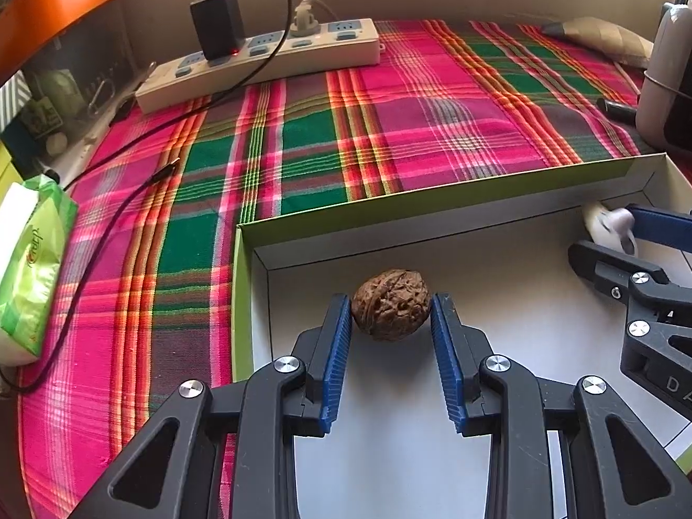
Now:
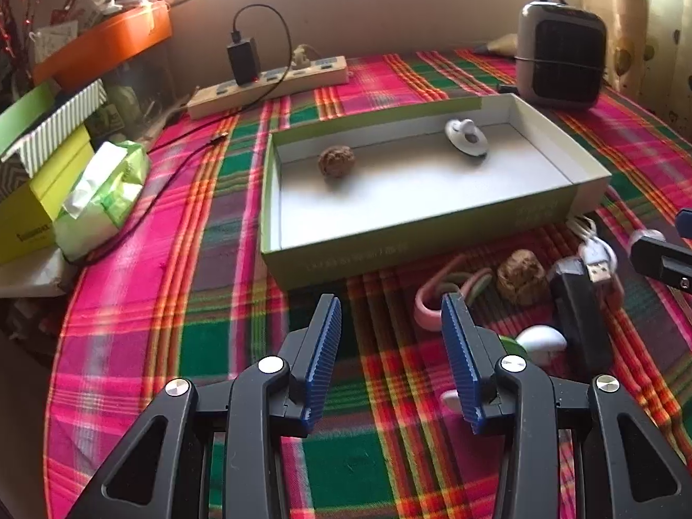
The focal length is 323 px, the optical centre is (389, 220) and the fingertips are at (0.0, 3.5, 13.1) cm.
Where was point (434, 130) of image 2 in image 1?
[552, 209]
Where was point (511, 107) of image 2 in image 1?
[657, 172]
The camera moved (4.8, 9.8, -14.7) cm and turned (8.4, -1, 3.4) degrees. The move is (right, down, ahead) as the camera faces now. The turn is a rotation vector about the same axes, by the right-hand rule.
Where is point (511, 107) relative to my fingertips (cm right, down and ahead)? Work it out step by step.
In image 1: (657, 172)
Lens distortion: too large to triangulate
Depth by eye ≈ 30.2 cm
Right of the camera ≈ 12.6 cm
Down from the camera ≈ -11.6 cm
Offset = (right, down, depth) − fingertips = (12.6, -11.6, 30.2) − (0.0, 3.5, 13.1) = (12.6, -15.1, 17.1) cm
Between the fingers? no
